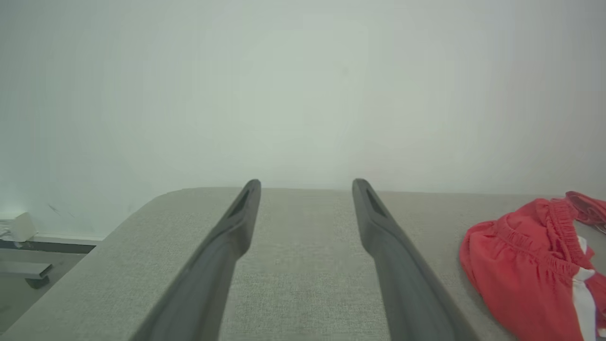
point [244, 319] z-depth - 9.1 inches
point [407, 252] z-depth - 2.9 inches
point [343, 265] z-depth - 11.6 inches
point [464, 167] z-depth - 25.9 inches
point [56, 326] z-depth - 8.8 inches
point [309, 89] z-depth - 22.4 inches
